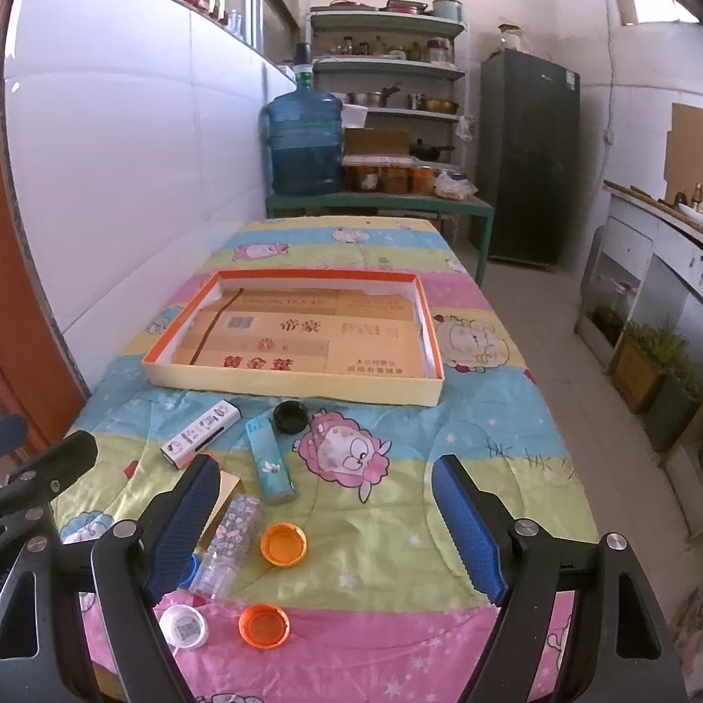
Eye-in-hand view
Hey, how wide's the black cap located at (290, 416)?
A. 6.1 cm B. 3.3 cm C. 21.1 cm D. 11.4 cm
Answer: B
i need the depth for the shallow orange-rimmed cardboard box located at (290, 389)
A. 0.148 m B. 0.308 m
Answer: B
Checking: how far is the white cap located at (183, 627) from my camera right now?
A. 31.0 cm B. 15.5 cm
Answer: B
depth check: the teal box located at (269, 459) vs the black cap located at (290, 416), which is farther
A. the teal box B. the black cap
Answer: B
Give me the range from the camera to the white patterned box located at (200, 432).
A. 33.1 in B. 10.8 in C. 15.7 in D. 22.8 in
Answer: B
